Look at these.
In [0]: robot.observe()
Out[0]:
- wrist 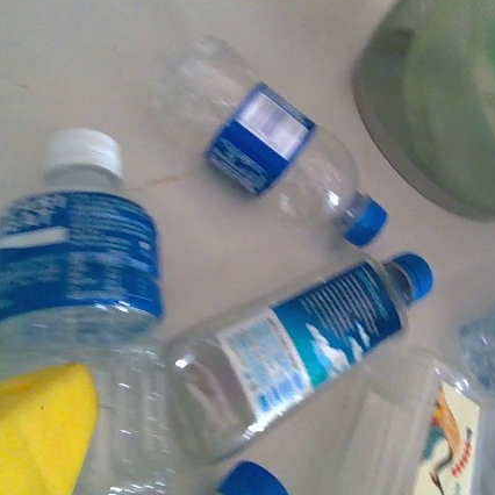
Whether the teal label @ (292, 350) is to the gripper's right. no
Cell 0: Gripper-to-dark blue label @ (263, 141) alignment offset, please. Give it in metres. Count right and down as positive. [-0.031, -0.001]
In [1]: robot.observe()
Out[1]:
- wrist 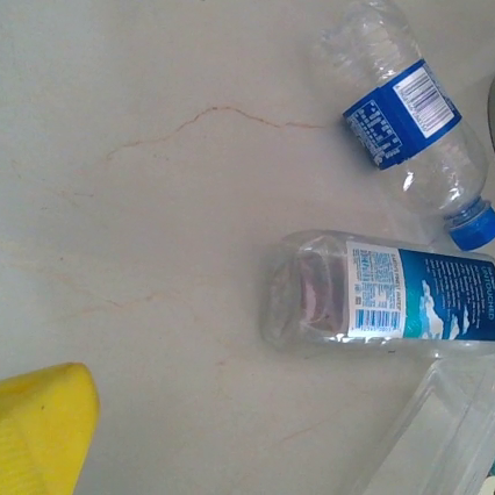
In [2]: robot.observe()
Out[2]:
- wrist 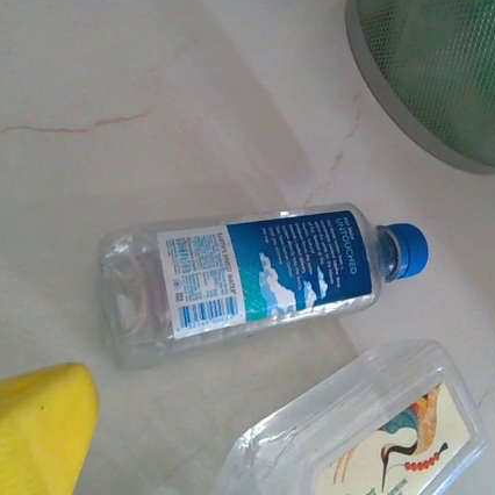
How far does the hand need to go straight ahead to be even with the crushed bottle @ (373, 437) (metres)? 0.052
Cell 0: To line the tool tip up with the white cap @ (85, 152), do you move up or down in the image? up
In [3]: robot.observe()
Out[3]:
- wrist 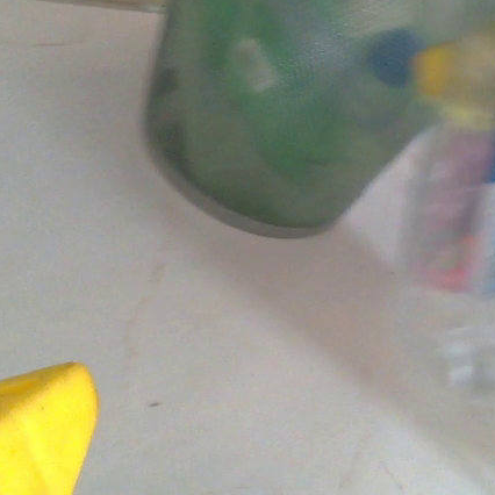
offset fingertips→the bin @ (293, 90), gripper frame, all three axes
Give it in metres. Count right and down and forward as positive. [-0.016, -0.022, 0.207]
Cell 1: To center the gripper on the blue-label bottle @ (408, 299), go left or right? right
